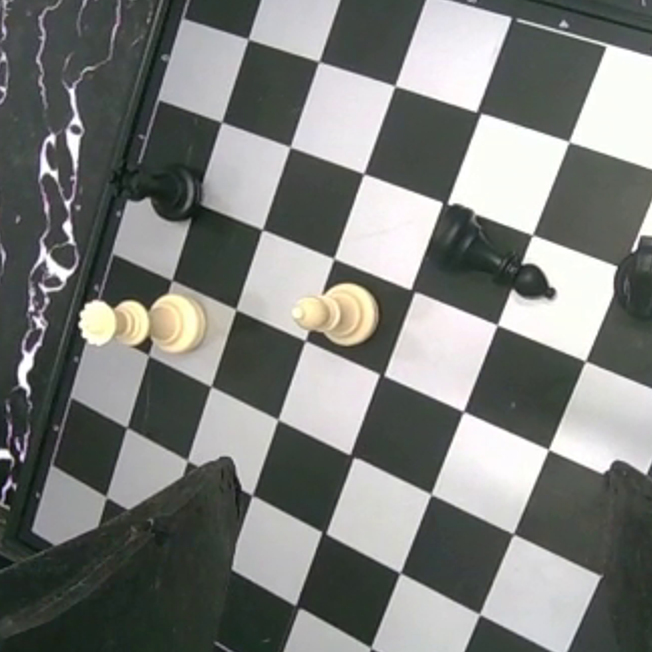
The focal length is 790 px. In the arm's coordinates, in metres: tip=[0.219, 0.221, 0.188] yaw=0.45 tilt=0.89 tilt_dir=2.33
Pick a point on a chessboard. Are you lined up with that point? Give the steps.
Chessboard: at (351, 89)
Where the gripper would land if lowered vertically: (562, 422)
Gap right in the picture ≈ -0.084 m
Gap up in the picture ≈ 0.129 m
Picture right, in the arm's axes = (cos(yaw), sin(yaw)) = (cos(0.45), sin(0.45)) = (0.900, 0.435)
Picture up, in the arm's axes = (-sin(yaw), cos(yaw)) = (-0.435, 0.900)
Move = gap right × picture right + gap up × picture up = -0.084 × (0.900, 0.435) + 0.129 × (-0.435, 0.900) = (-0.132, 0.080) m
New position = tip + move = (0.219, 0.221) + (-0.132, 0.080) = (0.087, 0.301) m
Length of the move = √((-0.132)² + 0.080²) = 0.154 m
Lined up (within 0.02 m)? 0.154 ≥ 0.02, so no
